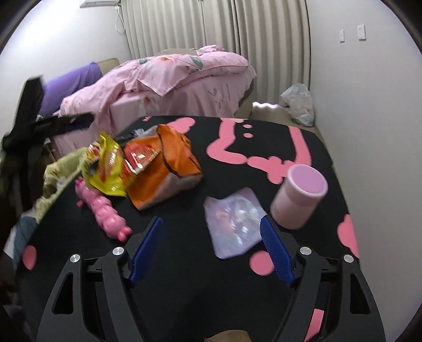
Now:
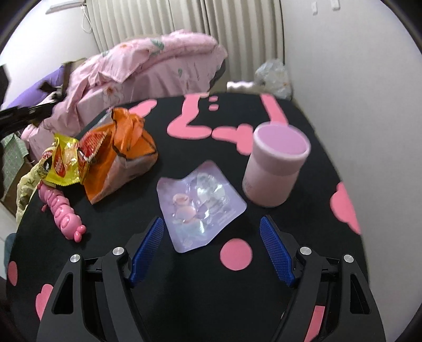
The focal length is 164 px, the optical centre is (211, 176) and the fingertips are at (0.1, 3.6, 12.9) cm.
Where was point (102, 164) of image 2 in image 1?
[151, 176]
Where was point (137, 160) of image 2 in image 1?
[186, 178]
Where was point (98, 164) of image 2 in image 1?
[145, 175]
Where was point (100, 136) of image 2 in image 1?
[149, 151]
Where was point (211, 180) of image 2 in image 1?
[248, 203]
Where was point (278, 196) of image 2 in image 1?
[298, 222]
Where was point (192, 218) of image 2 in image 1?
[231, 232]
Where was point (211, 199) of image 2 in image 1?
[247, 219]
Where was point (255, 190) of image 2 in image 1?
[281, 215]
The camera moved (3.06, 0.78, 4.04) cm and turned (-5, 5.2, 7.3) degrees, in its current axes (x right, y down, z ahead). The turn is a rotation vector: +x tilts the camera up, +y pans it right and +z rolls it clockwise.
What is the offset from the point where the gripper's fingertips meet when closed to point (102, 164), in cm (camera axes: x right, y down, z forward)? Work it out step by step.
In image 1: (151, 176)
Lens distortion: too large to triangulate
Estimated depth ≈ 16.4 cm
Right of the camera ≈ -13.0 cm
Down from the camera ≈ -1.5 cm
From the fingertips = (right, down, depth) - fingertips = (-13.0, -1.5, 16.4) - (0.1, 3.6, 12.9) = (-13.1, -5.1, 3.5) cm
Between the fingers? no
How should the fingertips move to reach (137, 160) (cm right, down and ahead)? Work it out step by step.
In image 1: (186, 178)
Lens distortion: too large to triangulate
Estimated depth ≈ 17.3 cm
Right of the camera ≈ -8.4 cm
Down from the camera ≈ -1.9 cm
From the fingertips = (right, down, depth) - fingertips = (-8.4, -1.9, 17.3) - (0.1, 3.6, 12.9) = (-8.5, -5.5, 4.4) cm
Between the fingers? no
